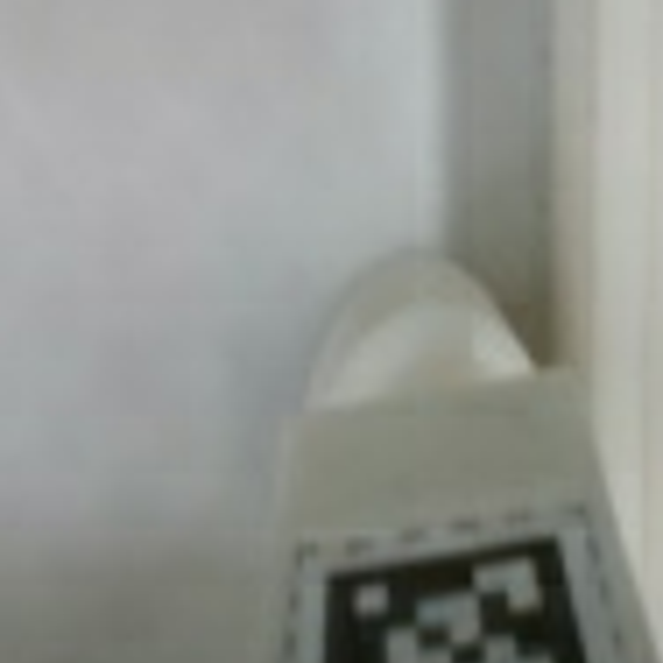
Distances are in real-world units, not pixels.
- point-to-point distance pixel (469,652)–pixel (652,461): 5.4 cm
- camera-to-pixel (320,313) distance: 15.6 cm
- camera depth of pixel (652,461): 13.2 cm
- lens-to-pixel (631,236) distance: 12.9 cm
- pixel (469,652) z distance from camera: 8.6 cm
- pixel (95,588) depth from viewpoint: 15.8 cm
